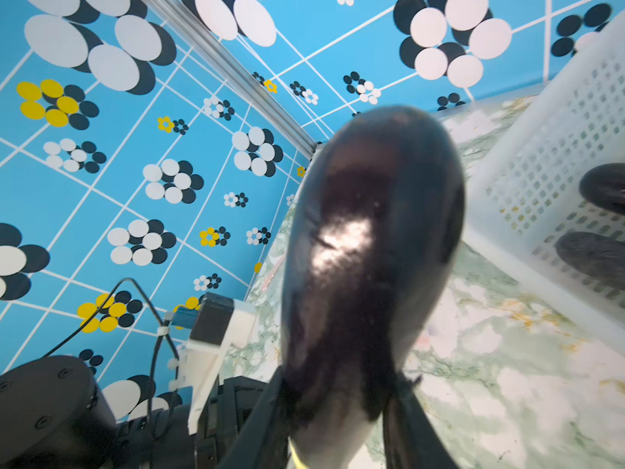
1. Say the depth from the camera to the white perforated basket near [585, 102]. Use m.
about 0.238 m
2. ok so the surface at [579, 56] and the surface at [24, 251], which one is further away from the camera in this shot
the surface at [24, 251]
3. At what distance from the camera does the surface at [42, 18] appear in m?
about 0.466 m
